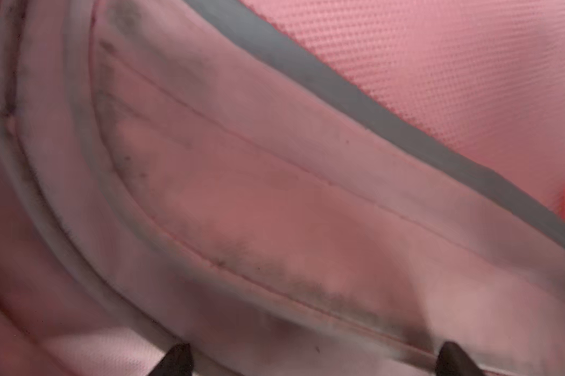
Give the end-effector-frame move to the student bag located at <364, 40>, all three parts. A rough figure will do.
0.02 metres right, 0.07 metres up and 0.05 metres forward in the gripper frame.
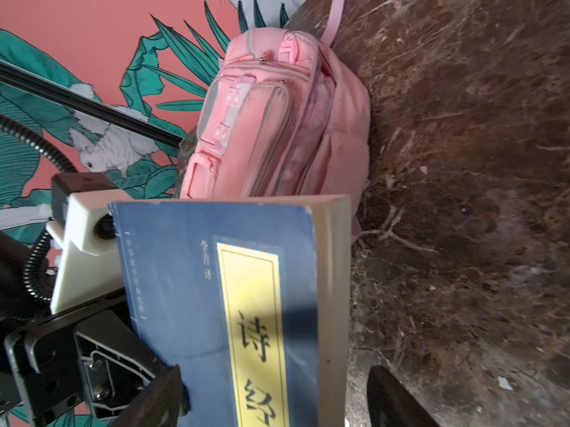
Give the end-effector-frame move to the cover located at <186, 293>, all three parts. A rough figure will do.
0.04 metres left, 0.02 metres up and 0.03 metres forward in the gripper frame.
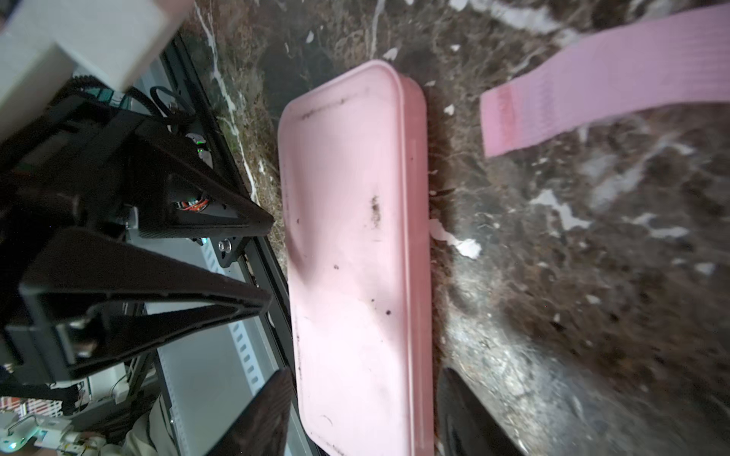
Give the end-effector-frame move to the pink pencil case located at <356, 257>, all three parts. A rough figure will do.
0.00 metres left, 0.02 metres up and 0.05 metres forward in the gripper frame.
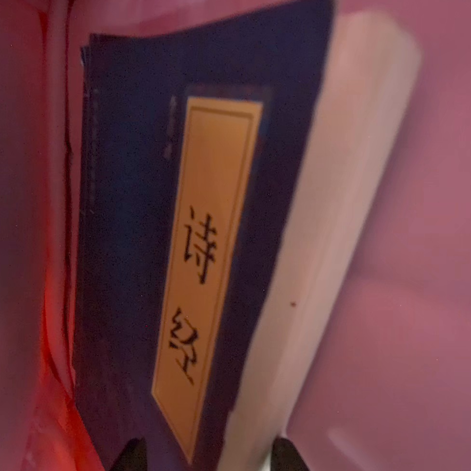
Give the end-effector-frame move to the book located at <127, 222>, all three parts. A rough figure will do.
0.03 metres left, 0.05 metres up and 0.06 metres forward in the gripper frame.
